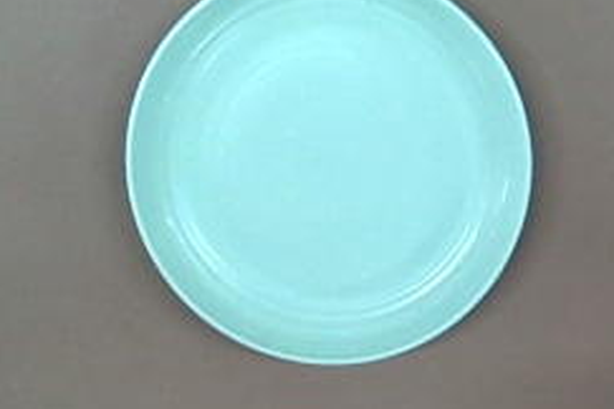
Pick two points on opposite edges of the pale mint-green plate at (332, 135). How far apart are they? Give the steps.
True size ≈ 19.7 cm
Edge pixels: (127, 161), (529, 161)
Apparent size = 529 - 127 = 402 px
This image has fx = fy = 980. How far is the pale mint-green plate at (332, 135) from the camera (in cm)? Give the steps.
Distance = focal length * true size / apparent size = 980 * 19.7 / 402 = 48.0 cm
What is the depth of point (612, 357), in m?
0.54
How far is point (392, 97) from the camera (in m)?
0.49
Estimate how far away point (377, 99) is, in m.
0.49
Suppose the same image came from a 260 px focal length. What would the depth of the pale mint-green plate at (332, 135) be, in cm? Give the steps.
Distance = focal length * true size / apparent size = 260 * 19.7 / 402 = 12.7 cm
